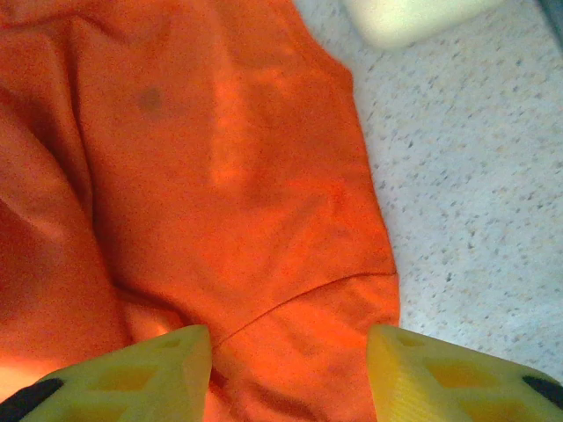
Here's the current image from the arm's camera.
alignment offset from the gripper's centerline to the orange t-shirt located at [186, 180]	Left by 7.7 cm / down by 2.3 cm.
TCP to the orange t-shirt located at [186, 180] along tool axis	18.5 cm.
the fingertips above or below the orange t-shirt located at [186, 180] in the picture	Below.
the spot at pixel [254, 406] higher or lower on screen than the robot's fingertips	Lower.
